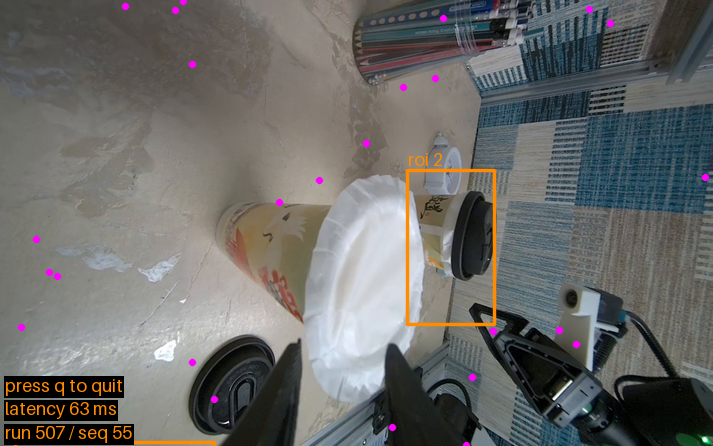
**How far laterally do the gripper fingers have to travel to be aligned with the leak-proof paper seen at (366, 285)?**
right: 1.1 cm

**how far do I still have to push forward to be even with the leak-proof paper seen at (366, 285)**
4.1 cm

